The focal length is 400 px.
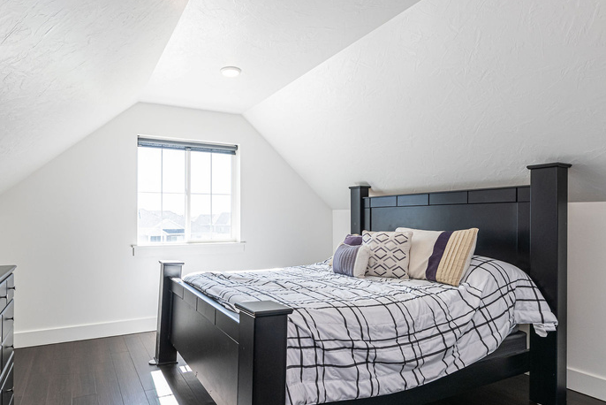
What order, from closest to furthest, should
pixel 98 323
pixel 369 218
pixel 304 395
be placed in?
1. pixel 304 395
2. pixel 98 323
3. pixel 369 218

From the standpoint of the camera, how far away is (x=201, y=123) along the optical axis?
4.35 m

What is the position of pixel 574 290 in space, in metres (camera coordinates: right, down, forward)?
(1.90, 0.64, 3.09)

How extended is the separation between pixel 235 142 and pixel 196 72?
1375 mm

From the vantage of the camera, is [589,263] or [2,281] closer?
[2,281]

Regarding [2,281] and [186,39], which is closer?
[2,281]

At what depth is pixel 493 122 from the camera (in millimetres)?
2813

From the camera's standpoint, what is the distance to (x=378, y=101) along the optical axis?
3.20 m

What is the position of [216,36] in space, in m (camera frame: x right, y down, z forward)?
(-0.58, -1.07, 2.65)

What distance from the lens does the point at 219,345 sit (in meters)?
2.02

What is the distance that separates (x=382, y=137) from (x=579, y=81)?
1.45 meters

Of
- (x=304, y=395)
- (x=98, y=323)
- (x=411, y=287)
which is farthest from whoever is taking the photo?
(x=98, y=323)

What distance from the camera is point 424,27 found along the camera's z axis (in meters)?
2.47

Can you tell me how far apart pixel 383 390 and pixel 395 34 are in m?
2.04

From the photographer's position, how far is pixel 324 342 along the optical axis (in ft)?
6.00

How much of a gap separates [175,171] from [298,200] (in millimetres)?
1528

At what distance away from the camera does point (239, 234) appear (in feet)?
14.9

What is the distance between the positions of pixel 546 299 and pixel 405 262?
2.87ft

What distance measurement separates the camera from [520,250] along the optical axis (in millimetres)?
3075

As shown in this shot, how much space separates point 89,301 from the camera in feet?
11.9

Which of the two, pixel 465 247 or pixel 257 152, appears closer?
pixel 465 247

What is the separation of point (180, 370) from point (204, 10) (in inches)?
98.7

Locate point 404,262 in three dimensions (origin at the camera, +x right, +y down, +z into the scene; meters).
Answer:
(0.73, 0.45, 3.08)
